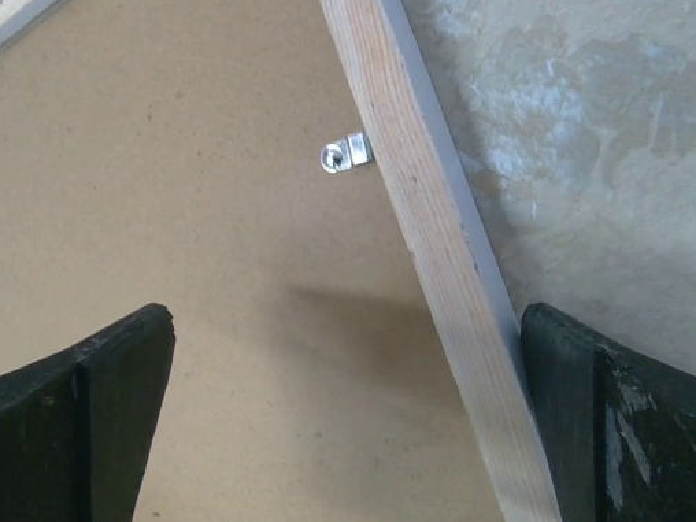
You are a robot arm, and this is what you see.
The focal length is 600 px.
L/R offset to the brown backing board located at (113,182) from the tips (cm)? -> left: 8.1
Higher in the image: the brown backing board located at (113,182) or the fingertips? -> the brown backing board located at (113,182)
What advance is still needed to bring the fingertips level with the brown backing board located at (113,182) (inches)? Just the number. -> 2.6
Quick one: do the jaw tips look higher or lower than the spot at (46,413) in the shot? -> higher
